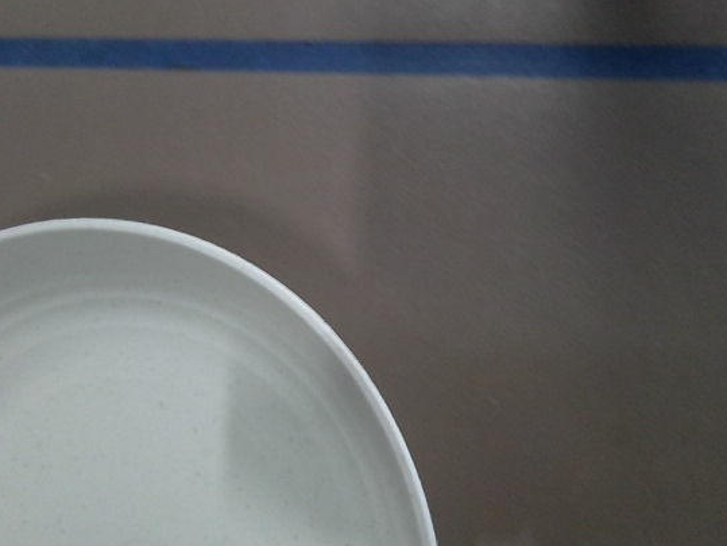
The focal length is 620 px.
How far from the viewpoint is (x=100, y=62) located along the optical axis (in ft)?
0.670

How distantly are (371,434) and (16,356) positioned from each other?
114 millimetres

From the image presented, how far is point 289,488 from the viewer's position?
0.587 ft

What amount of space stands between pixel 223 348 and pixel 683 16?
0.162 metres

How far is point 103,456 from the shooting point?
193 millimetres

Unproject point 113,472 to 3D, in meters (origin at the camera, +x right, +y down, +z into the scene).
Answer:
(-0.076, 0.061, 0.192)

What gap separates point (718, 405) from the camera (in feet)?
0.550

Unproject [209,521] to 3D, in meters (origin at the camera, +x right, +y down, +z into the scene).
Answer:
(-0.045, 0.073, 0.185)

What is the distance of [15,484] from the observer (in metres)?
0.199

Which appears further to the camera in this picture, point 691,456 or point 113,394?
point 113,394

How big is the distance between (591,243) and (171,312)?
0.401 feet

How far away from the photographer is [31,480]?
19.8cm

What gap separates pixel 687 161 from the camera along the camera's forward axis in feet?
0.567

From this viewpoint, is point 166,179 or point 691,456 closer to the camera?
point 691,456

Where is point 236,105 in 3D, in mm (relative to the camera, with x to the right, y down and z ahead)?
(-39, -52, 196)

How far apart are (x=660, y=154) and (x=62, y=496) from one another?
206 mm

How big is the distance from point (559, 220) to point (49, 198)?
161mm

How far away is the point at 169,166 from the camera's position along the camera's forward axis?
0.198m

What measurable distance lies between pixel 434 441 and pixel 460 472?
11 mm

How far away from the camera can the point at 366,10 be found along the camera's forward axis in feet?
0.625
